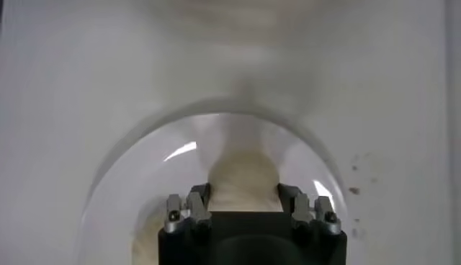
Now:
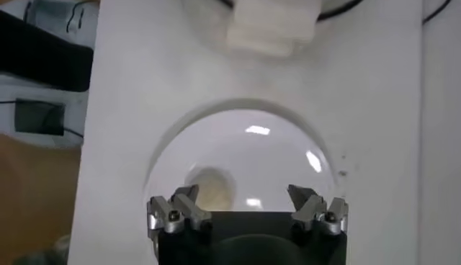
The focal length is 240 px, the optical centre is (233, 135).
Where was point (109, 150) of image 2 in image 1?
[29, 178]
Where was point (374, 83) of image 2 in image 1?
[389, 70]
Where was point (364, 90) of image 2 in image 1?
[376, 79]
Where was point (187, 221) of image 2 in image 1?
on the gripper
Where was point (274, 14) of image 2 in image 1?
out of view
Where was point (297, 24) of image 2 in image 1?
out of view
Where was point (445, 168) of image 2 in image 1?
out of view
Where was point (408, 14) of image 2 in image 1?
out of view
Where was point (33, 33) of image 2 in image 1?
out of view
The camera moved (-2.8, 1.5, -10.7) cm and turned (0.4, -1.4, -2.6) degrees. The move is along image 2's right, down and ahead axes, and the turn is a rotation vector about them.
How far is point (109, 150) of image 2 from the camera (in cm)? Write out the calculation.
In image 1: (29, 178)
Lens distortion: small
Without the rotation = (29, 178) rotated by (-0.4, 1.4, 2.6) degrees = (37, 170)
Shift in x = 37 - 109 = -72 px
Pixels from centre = 37 - 233 = -196 px
Depth = (focal length * move right - pixels from centre * move ahead) / shift = (240 * (-2.8) - (-196) * (-10.7)) / (-72) = (-672 - 2097.2) / (-72) = -2769.2 / (-72) = 38.5 cm
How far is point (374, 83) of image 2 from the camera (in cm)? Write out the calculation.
In image 1: (389, 70)
Lens distortion: small
Without the rotation = (389, 70) rotated by (-0.4, 1.4, 2.6) degrees = (400, 78)
Shift in x = 400 - 374 = 26 px
Pixels from centre = 400 - 233 = 167 px
Depth = (focal length * move right - pixels from centre * move ahead) / shift = (240 * (-2.8) - 167 * (-10.7)) / 26 = (-672 - (-1786.9)) / 26 = 1114.9 / 26 = 42.9 cm
